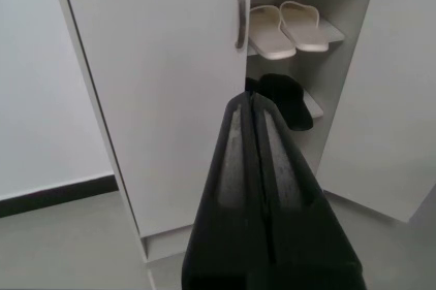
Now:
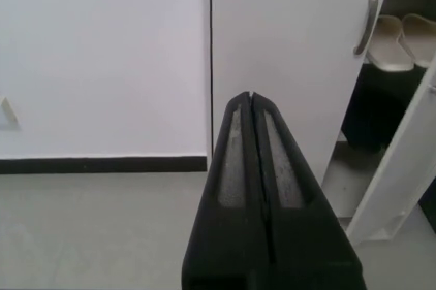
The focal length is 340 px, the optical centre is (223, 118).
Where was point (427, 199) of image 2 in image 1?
hidden
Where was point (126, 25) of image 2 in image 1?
[0, 50]
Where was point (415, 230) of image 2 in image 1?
[336, 199]
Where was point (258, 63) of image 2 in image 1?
[142, 72]
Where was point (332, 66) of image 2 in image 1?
[218, 63]
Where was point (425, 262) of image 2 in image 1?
[348, 226]
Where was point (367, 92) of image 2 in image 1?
[267, 80]
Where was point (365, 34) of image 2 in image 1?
[241, 28]
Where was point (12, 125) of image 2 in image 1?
out of view
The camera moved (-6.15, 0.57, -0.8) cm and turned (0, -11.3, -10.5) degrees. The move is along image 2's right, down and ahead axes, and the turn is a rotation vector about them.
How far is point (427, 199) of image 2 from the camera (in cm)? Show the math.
In image 1: hidden, so can't triangulate
Estimated depth: about 103.2 cm
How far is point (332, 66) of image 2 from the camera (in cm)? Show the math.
In image 1: (218, 63)
Lens distortion: small
Corrected for the turn = (218, 63) rotated by (0, 11.3, 10.5) degrees = (296, 68)
Shift in x = 296 - 332 = -36 px
Pixels from centre = 296 - 223 = 73 px
Depth = (focal length * move right - pixels from centre * move ahead) / shift = (340 * (-6.15) - 73 * (-0.8)) / (-36) = (-2091 - (-58.4)) / (-36) = -2032.6 / (-36) = 56.5 cm
